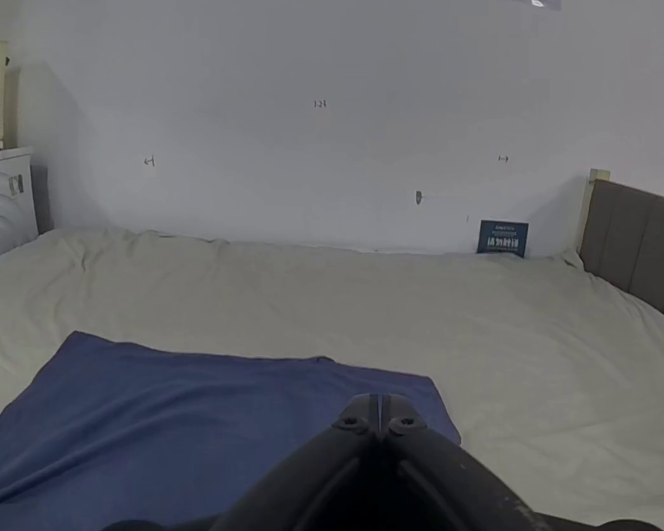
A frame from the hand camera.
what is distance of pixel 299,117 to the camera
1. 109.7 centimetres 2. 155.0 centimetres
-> 1. 109.7 centimetres
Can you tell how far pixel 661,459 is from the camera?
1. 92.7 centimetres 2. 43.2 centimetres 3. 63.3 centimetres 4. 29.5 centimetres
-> 4. 29.5 centimetres
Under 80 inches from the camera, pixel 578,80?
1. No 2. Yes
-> 2. Yes
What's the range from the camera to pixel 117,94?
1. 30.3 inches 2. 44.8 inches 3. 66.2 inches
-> 2. 44.8 inches
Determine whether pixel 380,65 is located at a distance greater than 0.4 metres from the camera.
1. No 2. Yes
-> 2. Yes
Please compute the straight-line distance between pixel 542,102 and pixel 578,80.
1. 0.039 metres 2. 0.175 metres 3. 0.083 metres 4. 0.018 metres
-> 2. 0.175 metres
